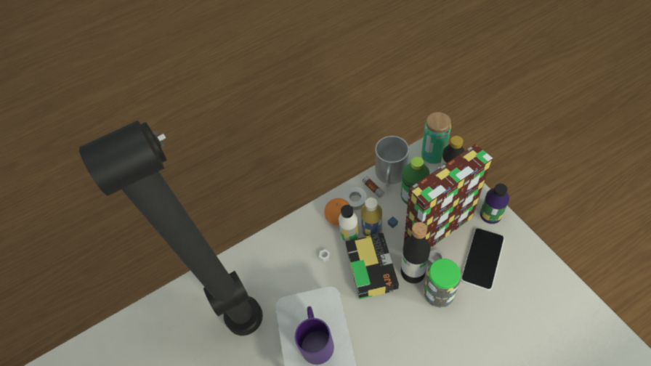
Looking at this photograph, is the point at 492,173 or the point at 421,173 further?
the point at 492,173

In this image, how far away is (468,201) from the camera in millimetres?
1131

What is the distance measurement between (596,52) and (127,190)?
104.15 inches

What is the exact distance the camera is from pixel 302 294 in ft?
3.521

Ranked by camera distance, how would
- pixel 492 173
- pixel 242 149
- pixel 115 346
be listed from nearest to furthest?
pixel 115 346, pixel 492 173, pixel 242 149

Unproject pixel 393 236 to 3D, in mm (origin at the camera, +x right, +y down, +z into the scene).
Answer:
(176, 138, 1240)

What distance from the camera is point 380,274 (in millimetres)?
1139

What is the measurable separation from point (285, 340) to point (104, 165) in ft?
1.998

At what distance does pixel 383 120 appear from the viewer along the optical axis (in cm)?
241.1

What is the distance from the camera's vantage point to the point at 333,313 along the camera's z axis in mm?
1043

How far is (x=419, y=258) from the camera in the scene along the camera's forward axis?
1.048m

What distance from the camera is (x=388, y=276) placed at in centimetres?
113.6

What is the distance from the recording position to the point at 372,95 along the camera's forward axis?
8.234 ft

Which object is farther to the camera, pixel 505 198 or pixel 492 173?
pixel 492 173

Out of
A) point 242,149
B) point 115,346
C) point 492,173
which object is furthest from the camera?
point 242,149

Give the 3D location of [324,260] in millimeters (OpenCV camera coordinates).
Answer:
(-3, 195, 1211)

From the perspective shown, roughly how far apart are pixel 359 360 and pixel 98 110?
2.194 meters

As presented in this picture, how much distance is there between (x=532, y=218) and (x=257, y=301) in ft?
4.479

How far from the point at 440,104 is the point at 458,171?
1.496 m

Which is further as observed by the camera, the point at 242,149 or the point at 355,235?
the point at 242,149

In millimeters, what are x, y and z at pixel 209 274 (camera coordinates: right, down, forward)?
(-210, 167, 868)

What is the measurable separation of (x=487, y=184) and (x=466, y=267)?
1077 millimetres

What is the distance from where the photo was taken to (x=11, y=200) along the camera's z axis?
7.714 feet
